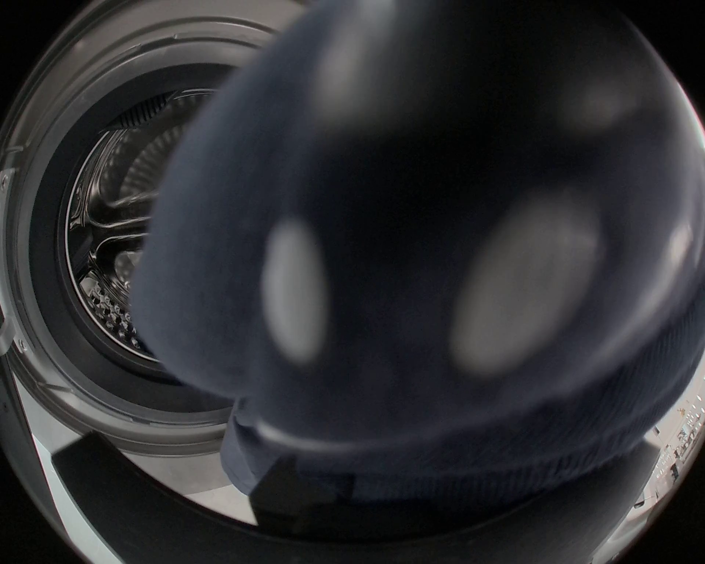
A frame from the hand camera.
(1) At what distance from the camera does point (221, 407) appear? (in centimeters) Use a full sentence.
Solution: From the lens, point (221, 407) is about 16 centimeters away.
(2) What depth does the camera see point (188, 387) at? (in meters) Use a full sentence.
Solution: The distance from the camera to point (188, 387) is 0.16 meters.
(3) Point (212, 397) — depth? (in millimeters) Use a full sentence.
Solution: Point (212, 397) appears at a camera distance of 164 millimeters.
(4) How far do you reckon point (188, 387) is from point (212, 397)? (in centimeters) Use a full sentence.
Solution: The distance of point (188, 387) from point (212, 397) is about 3 centimeters.
